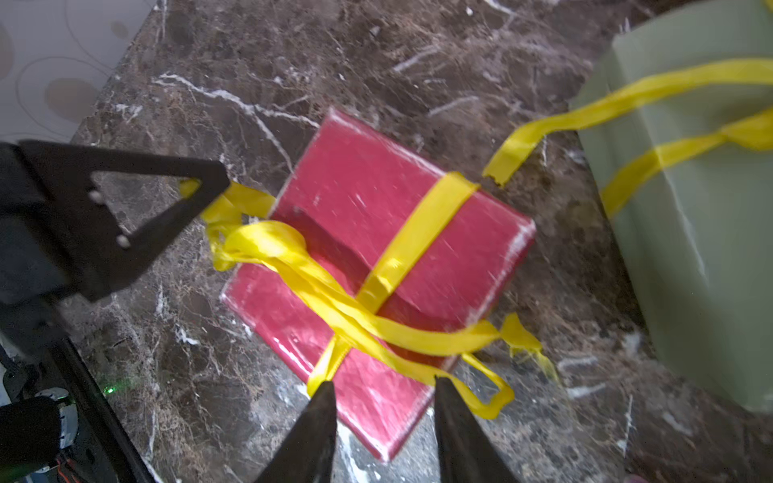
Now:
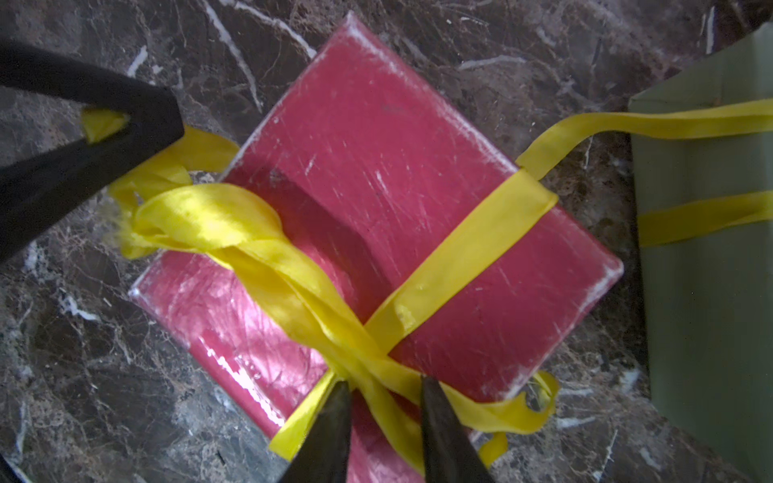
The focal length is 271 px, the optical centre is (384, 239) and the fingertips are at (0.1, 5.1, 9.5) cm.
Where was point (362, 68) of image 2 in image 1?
[341, 136]
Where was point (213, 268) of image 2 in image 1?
[266, 273]
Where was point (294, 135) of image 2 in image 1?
[306, 183]
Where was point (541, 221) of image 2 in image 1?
[467, 203]
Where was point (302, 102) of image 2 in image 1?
[309, 163]
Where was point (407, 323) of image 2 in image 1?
[386, 290]
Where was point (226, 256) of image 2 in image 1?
[272, 262]
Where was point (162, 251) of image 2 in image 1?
[238, 267]
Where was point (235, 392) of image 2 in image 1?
[283, 356]
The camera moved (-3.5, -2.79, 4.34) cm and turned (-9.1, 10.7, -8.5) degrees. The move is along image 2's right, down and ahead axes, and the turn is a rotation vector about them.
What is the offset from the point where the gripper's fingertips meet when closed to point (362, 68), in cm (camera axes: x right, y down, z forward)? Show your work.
Same point in image 1: (341, 136)
Lens distortion: small
Without the rotation = (341, 136) rotated by (9.1, -10.7, 8.5) degrees = (303, 67)
Disparity in x = 303 - 362 = -59 px
Pixels from centre = 303 - 384 = -81 px
Depth = (focal length * move right - pixels from centre * move ahead) / disparity = (271 * (-3.5) - (-81) * 4.34) / (-59) = (-948.5 - (-351.54)) / (-59) = -596.96 / (-59) = 10.1 cm
Right of the camera: about -0.8 cm
Down from the camera: about -5.9 cm
Offset = (right, down, depth) - fingertips = (-0.8, -5.9, 10.1) - (0.1, 5.1, 9.5) = (-0.9, -11.0, 0.6) cm
Between the fingers? no
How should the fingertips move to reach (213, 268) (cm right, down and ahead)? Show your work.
Same point in image 1: (266, 273)
Lens distortion: small
Without the rotation = (266, 273) rotated by (9.1, -10.7, 8.5) degrees = (199, 207)
Disparity in y = 207 - 268 = -61 px
Pixels from centre = 207 - 239 = -32 px
Depth = (focal length * move down - pixels from centre * move ahead) / disparity = (271 * (-2.79) - (-32) * 4.34) / (-61) = (-756.09 - (-138.88)) / (-61) = -617.21 / (-61) = 10.1 cm
Right of the camera = (x - centre x) * depth / focal length = (213 - 384) * 10.1 / 271 = -6.4 cm
Down from the camera = (y - centre y) * depth / focal length = (268 - 239) * 10.1 / 271 = 1.1 cm
Offset = (right, down, depth) - fingertips = (-6.4, 1.1, 10.1) - (0.1, 5.1, 9.5) = (-6.5, -4.0, 0.6) cm
Between the fingers? no
